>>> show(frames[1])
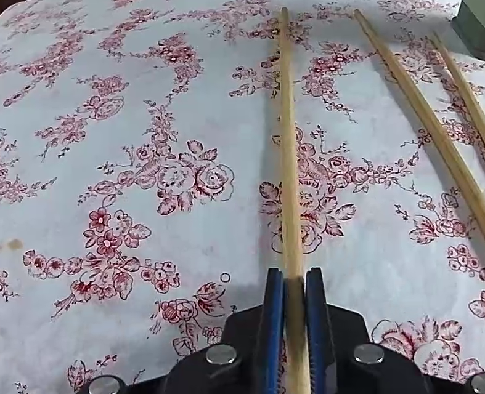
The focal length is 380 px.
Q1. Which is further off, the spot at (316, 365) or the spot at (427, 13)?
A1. spot at (427, 13)

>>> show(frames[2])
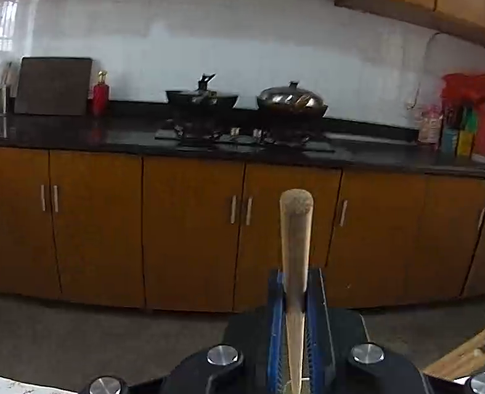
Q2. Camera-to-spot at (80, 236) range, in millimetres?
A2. 1418

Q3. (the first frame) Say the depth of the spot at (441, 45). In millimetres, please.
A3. 207

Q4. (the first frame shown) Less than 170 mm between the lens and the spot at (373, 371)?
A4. Yep

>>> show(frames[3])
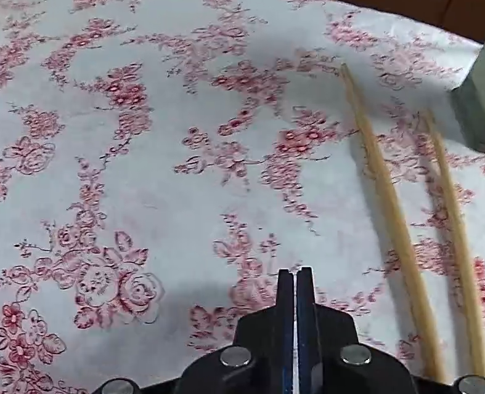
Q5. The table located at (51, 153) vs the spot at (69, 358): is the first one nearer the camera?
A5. Nope

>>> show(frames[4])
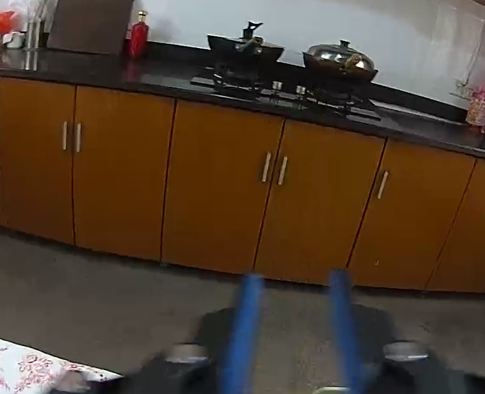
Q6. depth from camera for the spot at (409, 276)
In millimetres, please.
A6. 1537

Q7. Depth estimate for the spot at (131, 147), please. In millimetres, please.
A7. 1317

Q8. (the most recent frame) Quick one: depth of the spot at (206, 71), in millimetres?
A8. 1559

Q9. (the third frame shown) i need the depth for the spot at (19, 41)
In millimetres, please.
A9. 211

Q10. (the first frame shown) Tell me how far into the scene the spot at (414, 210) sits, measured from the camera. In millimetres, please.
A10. 144

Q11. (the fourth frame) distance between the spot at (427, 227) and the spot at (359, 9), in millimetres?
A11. 1066

